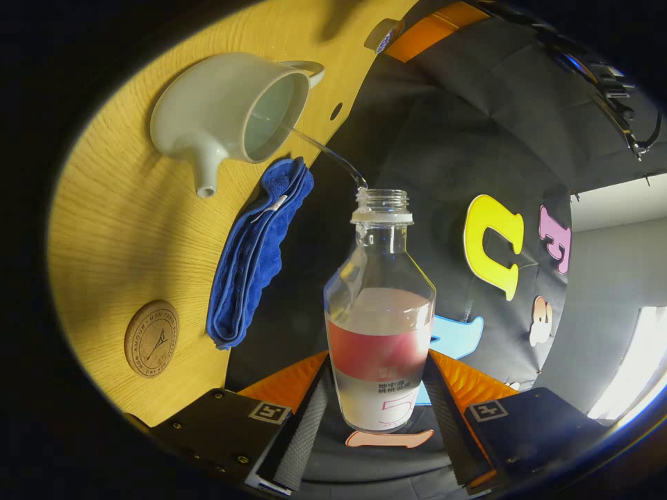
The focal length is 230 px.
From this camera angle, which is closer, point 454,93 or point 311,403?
point 311,403

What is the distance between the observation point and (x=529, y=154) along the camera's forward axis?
17.41 inches

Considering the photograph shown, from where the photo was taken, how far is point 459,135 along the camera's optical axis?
46.1 cm

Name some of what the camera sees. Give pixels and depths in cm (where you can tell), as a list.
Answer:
- stream (327, 150)
- folded blue towel (258, 253): 17.5 cm
- round cork coaster (151, 339)
- bottle (380, 305): 9.1 cm
- teapot (222, 112)

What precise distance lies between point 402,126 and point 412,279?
549 millimetres

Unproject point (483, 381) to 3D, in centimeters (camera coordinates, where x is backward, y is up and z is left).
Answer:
(-7.2, -7.4, -6.9)

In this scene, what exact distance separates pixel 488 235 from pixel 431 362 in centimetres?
60.4

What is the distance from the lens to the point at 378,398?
0.323ft

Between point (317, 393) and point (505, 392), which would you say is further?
point (317, 393)

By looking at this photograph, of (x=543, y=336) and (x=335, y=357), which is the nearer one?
(x=335, y=357)

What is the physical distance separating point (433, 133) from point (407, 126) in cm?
7.3

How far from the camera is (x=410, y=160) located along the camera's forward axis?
1.677 feet

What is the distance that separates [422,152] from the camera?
1.634ft

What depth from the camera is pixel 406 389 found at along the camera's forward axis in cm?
9.8

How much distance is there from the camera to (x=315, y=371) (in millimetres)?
109

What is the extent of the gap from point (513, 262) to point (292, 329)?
0.720 meters

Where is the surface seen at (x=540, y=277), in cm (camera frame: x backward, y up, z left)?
(-60.2, -12.2, -81.2)

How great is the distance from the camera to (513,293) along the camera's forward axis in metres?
0.559
